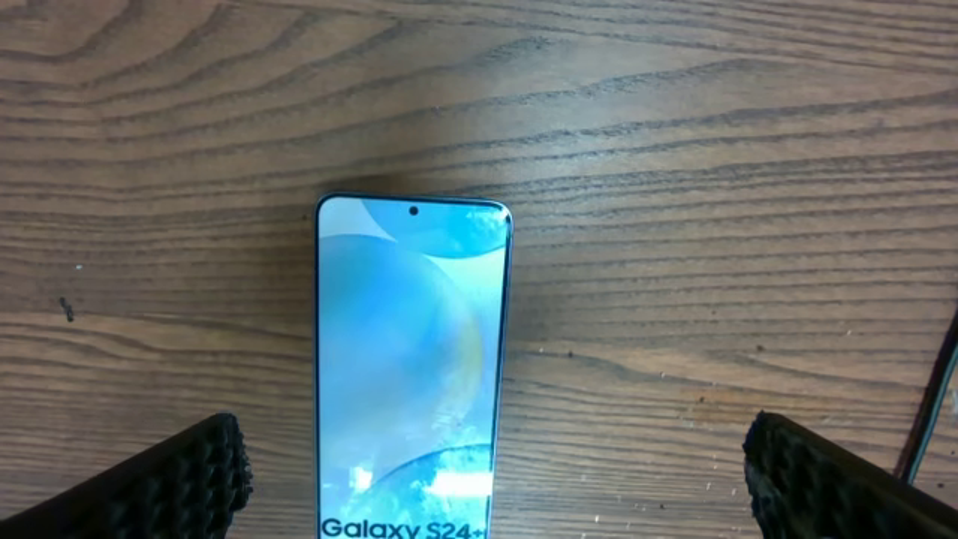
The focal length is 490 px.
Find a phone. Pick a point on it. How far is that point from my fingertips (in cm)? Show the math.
Where the fingertips would meet: at (475, 442), depth ≈ 9.5 cm
Phone: at (413, 253), depth ≈ 18.8 cm
Forward = object depth − fingertip depth = 18.8 − 9.5 = 9.3 cm
Right of the fingertips ≈ -2.5 cm
Down from the fingertips ≈ -4.0 cm
Distance = √(forward² + right² + down²) = √(9.3² + (-2.5)² + (-4.0)²) = 10.4 cm
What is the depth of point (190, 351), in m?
0.202
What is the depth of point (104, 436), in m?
0.208
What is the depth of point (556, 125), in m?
0.190
